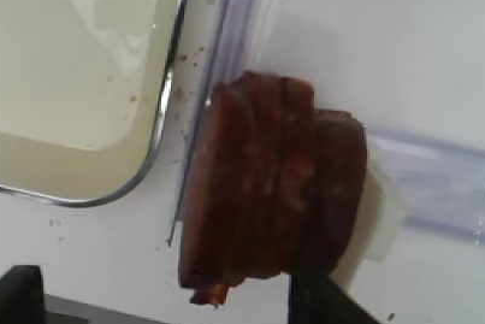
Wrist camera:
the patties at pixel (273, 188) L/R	right
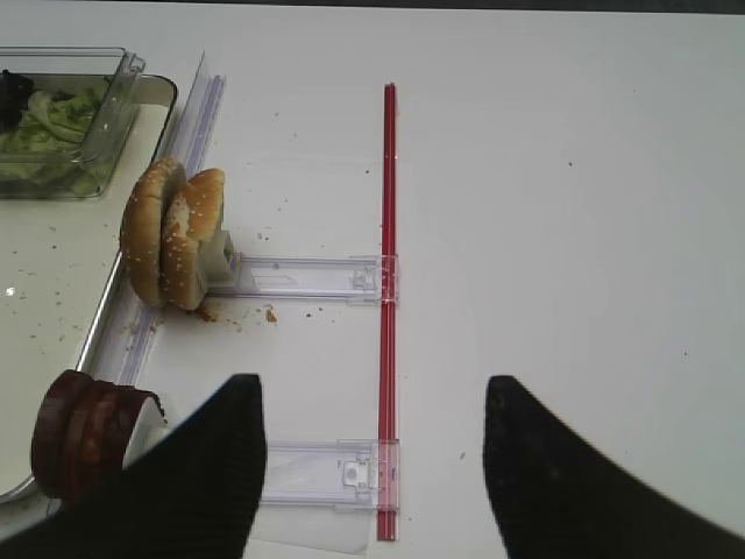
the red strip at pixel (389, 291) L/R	right
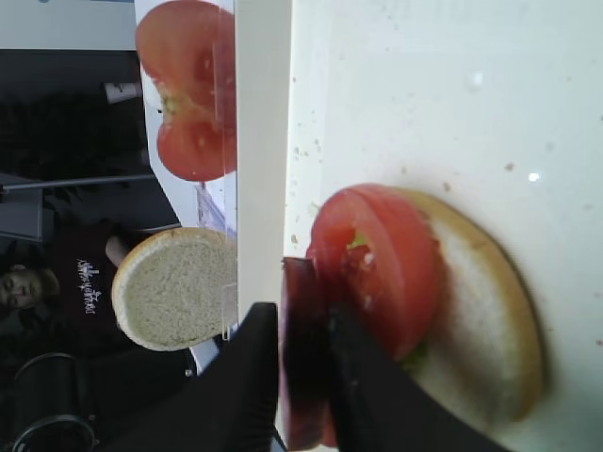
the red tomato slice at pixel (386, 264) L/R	right
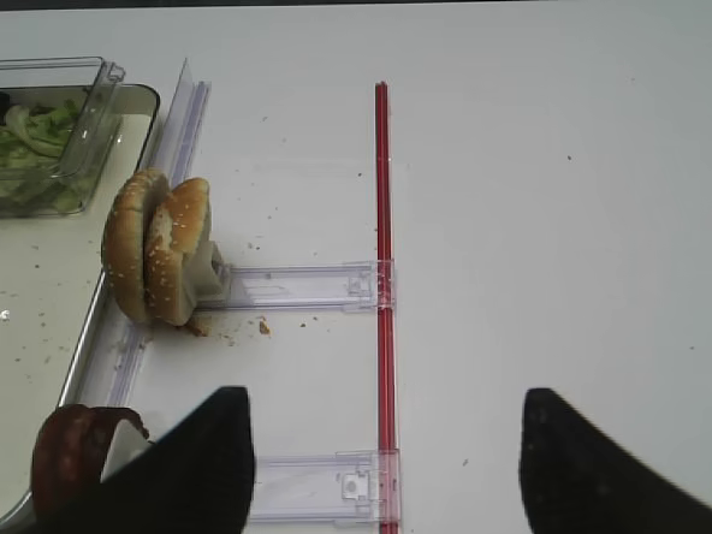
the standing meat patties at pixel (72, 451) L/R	left
